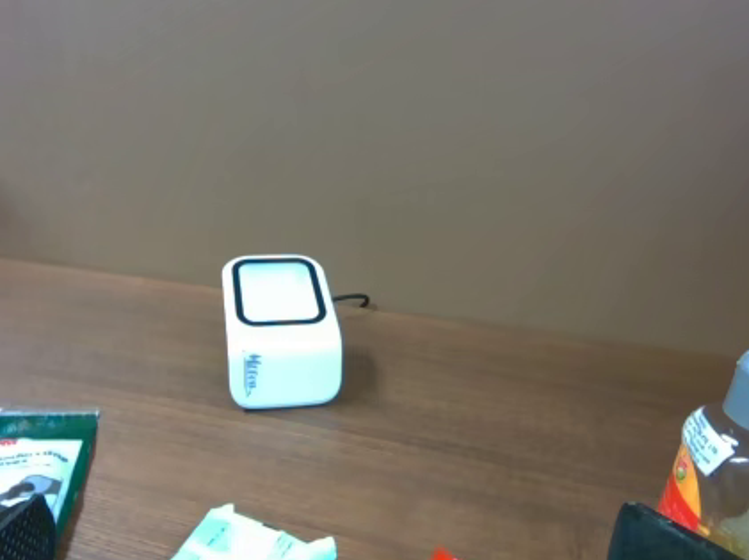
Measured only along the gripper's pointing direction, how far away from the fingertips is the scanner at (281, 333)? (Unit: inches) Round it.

Something like 13 in.

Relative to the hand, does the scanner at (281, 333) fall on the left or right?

Easy: left.

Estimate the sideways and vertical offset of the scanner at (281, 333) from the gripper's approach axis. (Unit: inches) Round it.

Move 2 in left and 5 in down.

